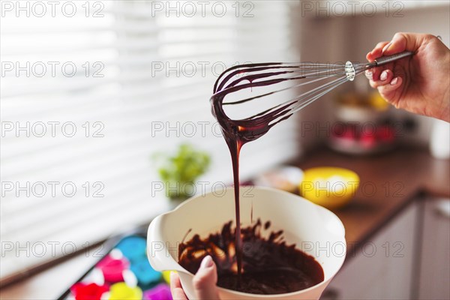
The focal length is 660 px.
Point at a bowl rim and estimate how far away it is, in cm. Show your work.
Position in the image: (246, 293)
Edges: (151, 221), (345, 259)
Apparent size = sqrt((345 - 151)**2 + (259 - 221)**2) = 198 px
Physical size ~ 22.6 cm
Depth = focal length * physical size / apparent size = 660 * 22.6 / 198 = 75.3 cm
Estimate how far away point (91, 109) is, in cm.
106.1
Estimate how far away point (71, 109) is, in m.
1.032
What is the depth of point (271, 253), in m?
0.875
